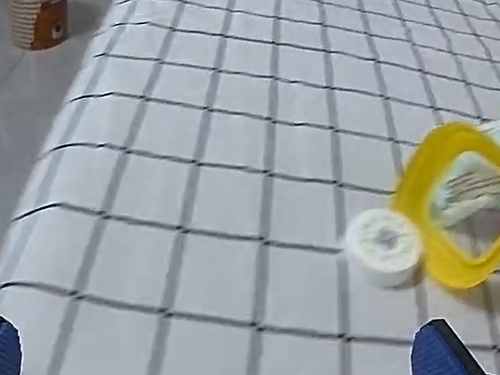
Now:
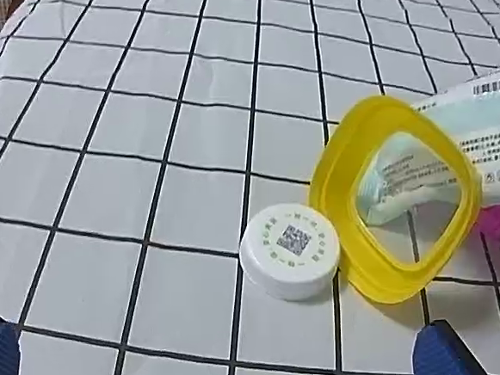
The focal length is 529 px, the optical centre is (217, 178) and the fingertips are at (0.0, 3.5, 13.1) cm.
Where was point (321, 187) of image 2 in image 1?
[404, 196]
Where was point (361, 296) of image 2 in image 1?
[437, 283]
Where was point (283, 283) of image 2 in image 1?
[380, 273]
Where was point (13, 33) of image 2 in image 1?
[107, 51]
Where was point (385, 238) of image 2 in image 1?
[453, 238]
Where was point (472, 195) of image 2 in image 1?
out of view
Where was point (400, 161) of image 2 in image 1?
[463, 175]
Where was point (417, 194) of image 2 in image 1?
[478, 202]
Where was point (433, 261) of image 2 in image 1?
[492, 257]
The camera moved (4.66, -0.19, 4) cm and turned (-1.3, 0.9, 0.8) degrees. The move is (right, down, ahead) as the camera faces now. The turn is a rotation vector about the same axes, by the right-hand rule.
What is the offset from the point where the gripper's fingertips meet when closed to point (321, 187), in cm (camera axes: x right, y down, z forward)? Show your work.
Match in image 1: (404, 196)
Lens distortion: too large to triangulate
Depth by eye ≈ 21.9 cm
Right of the camera = (x - centre x) · depth / focal length = (321 - 217) · 21.9 / 529 = 4.3 cm
Down from the camera = (y - centre y) · depth / focal length = (187 - 178) · 21.9 / 529 = 0.4 cm
From the fingertips = (right, down, depth) - fingertips = (4.3, 0.4, 21.9) - (0.0, 3.5, 13.1) = (4.3, -3.1, 8.8) cm
Between the fingers? no
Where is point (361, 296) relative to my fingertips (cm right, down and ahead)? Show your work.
Match in image 1: (437, 283)
Lens distortion: too large to triangulate
Depth by eye ≈ 20.1 cm
Right of the camera ≈ 5.7 cm
Down from the camera ≈ 4.7 cm
From the fingertips = (right, down, depth) - fingertips = (5.7, 4.7, 20.1) - (0.0, 3.5, 13.1) = (5.7, 1.2, 7.0) cm
Between the fingers? no
